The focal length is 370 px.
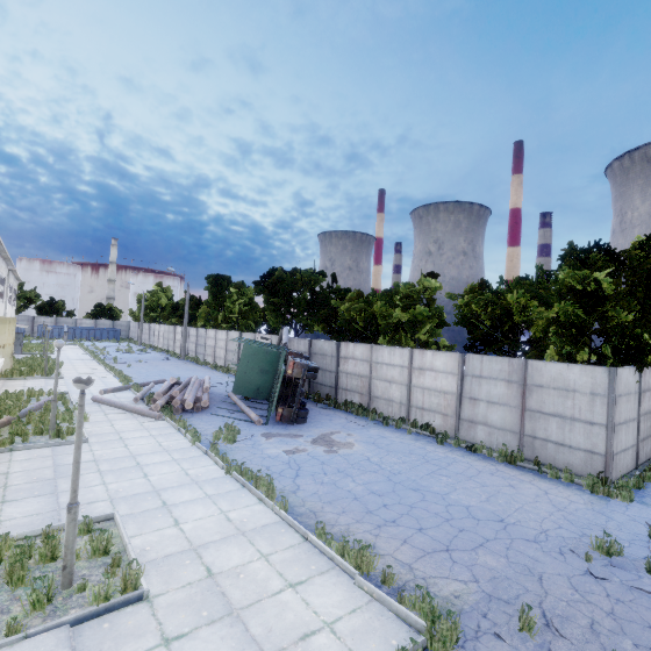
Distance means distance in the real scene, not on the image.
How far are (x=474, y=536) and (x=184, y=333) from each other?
1578 inches

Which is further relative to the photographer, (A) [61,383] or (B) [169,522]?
(A) [61,383]

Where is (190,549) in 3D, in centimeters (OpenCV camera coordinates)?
(-260, 433, 733)

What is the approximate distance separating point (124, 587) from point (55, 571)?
1.51 m

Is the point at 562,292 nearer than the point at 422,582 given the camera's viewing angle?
No

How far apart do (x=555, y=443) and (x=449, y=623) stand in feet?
32.5

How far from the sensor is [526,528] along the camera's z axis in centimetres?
871

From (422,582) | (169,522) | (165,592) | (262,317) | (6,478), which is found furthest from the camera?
(262,317)

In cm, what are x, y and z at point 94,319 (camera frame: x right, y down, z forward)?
(-4516, -121, 7450)

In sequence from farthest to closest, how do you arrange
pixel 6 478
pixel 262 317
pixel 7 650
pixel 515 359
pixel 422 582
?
pixel 262 317
pixel 515 359
pixel 6 478
pixel 422 582
pixel 7 650

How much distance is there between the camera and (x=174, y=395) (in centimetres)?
1870

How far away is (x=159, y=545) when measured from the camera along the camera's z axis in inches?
291

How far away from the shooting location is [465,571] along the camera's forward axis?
23.0 feet

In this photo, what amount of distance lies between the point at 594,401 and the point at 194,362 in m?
36.8

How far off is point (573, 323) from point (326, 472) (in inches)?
452

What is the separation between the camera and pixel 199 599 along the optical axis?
6.03 metres

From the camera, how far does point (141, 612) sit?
5.72 m

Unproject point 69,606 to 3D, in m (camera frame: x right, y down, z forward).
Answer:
(-3.85, 4.23, 5.78)

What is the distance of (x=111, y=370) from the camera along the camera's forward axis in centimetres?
3000

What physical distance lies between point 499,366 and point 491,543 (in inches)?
329

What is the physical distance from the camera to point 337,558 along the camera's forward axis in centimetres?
701

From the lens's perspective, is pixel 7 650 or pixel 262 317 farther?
pixel 262 317

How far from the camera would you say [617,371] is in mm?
11846
